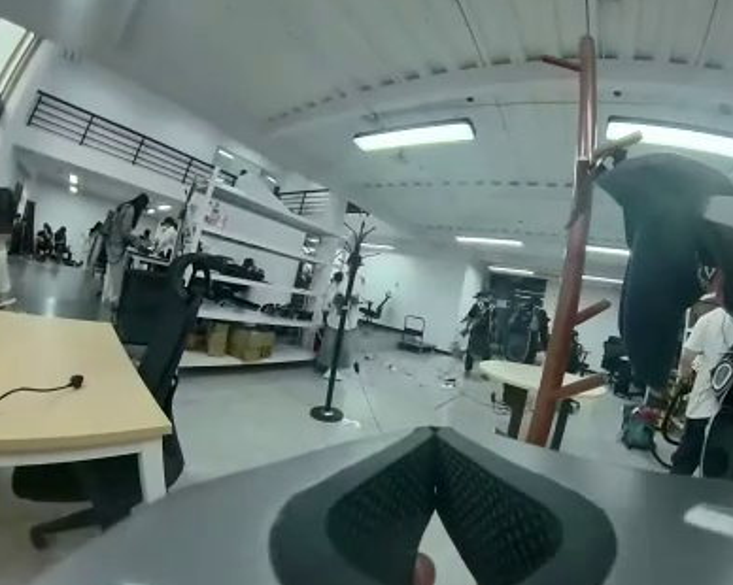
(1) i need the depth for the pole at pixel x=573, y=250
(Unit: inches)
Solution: 13.5
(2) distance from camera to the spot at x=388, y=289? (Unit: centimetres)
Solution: 660.8
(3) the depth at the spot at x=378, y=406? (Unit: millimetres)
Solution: 2832
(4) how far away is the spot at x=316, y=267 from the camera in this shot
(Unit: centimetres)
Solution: 403.8
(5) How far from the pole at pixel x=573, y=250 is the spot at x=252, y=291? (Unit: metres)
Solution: 6.984
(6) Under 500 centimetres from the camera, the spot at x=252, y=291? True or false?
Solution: False
